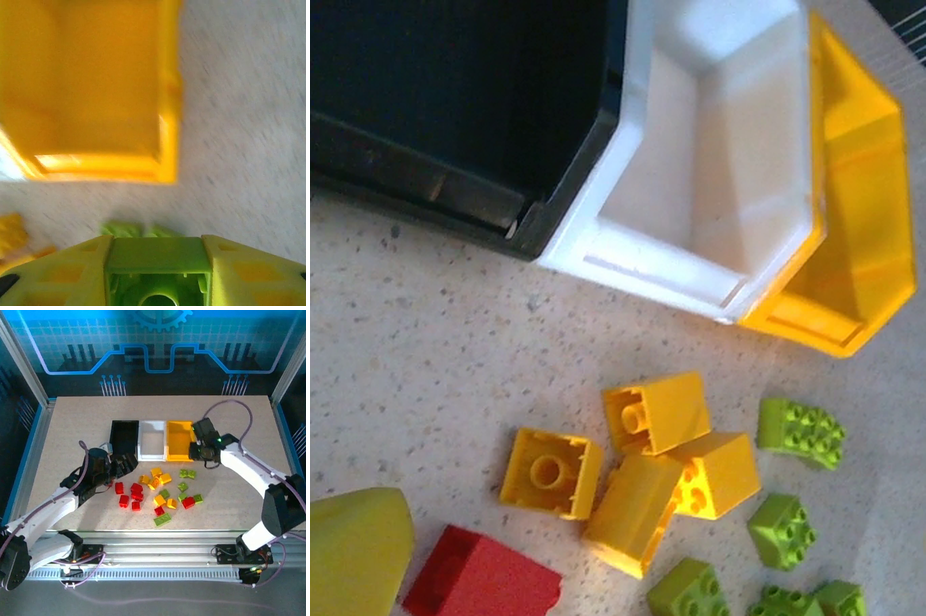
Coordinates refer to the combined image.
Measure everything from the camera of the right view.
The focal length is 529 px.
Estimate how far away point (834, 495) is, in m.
0.380
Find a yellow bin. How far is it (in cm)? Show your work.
Location: (857, 204)
Edge pixels: (816, 348), (878, 84)
Size in pixels = sqrt((878 - 816)^2 + (348 - 84)^2) = 271 px
True size: about 18.0 cm
Distance from the camera = focal length * true size / size in pixels = 529 * 18.0 / 271 = 35.1 cm
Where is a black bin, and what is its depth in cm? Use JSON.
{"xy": [430, 190], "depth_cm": 18.1}
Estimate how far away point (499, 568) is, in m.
0.182
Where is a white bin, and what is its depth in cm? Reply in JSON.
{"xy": [635, 258], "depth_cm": 23.6}
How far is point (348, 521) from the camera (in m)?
0.077
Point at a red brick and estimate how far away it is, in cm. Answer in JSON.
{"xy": [482, 596], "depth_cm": 17.7}
